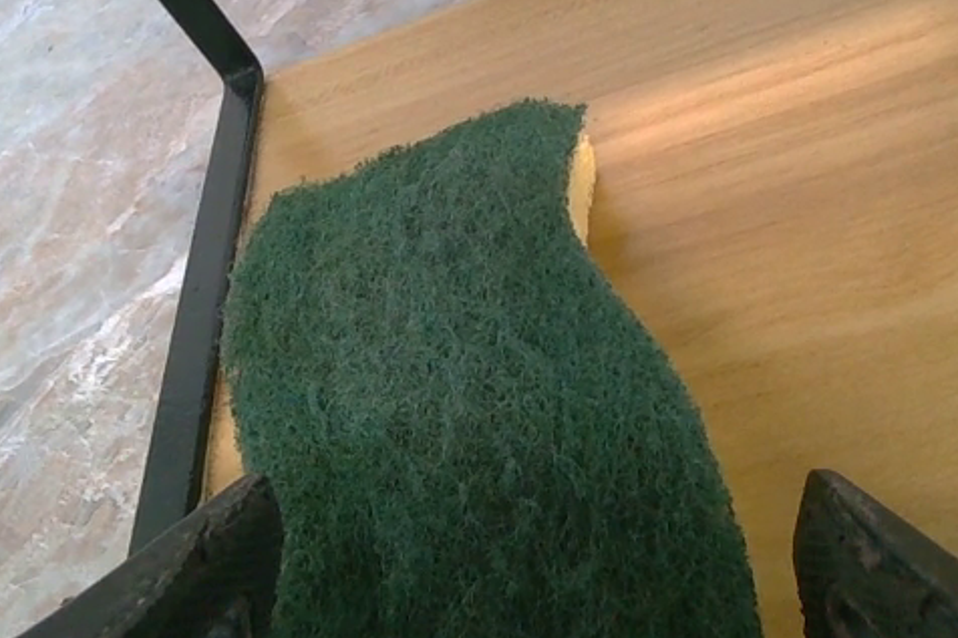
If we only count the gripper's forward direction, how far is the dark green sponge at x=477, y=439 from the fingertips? Approx. 0.5 inches.
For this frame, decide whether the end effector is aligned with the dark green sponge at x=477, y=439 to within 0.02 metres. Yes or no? yes
